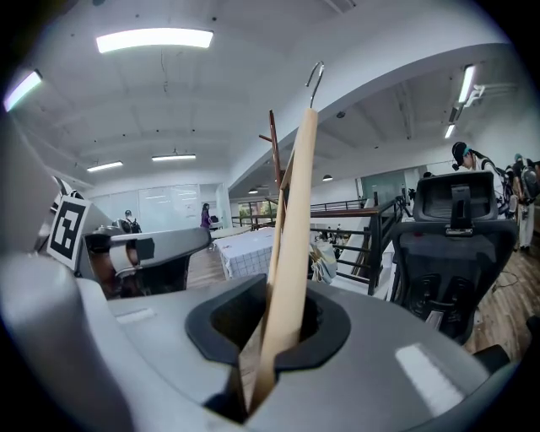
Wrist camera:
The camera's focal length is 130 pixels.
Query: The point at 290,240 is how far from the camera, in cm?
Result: 7.8
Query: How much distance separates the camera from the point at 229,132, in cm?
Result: 347.9
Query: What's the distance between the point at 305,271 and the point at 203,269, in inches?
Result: 124.0
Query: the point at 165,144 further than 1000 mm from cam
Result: Yes.
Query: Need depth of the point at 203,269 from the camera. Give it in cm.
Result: 251.3
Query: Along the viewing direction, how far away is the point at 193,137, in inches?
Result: 126.4
